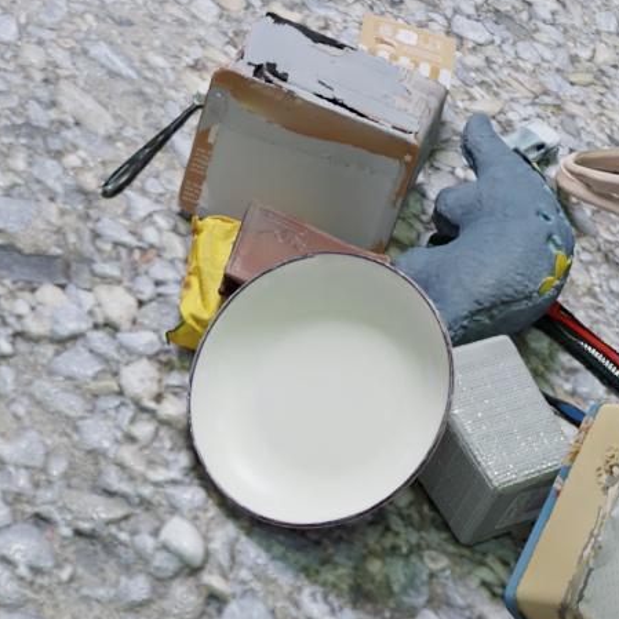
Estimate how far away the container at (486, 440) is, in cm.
90.8
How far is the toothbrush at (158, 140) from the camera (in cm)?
109.8
